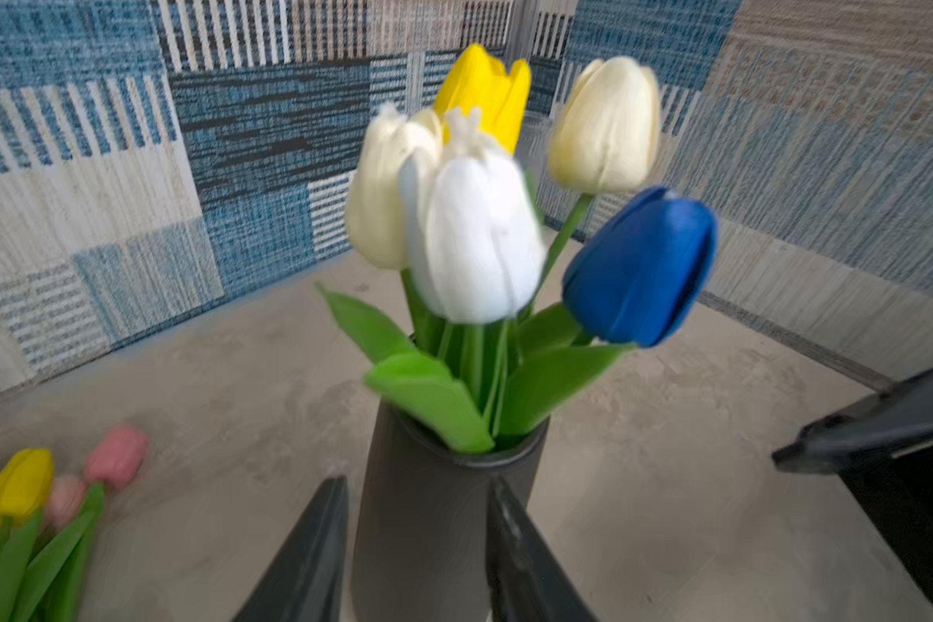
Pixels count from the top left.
- Pick the one farther from the gripper's fingertips: the pink tulip located at (113, 462) or the black vase? Answer in JSON.
- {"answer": "pink tulip"}
- Quick one: left or right to line the gripper up with the yellow tulip located at (15, 496)? Answer in JSON.
- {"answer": "left"}
- Would the fingertips undershoot the yellow tulip located at (15, 496) if the gripper advanced 0.2 metres? Answer in JSON.
- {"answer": false}
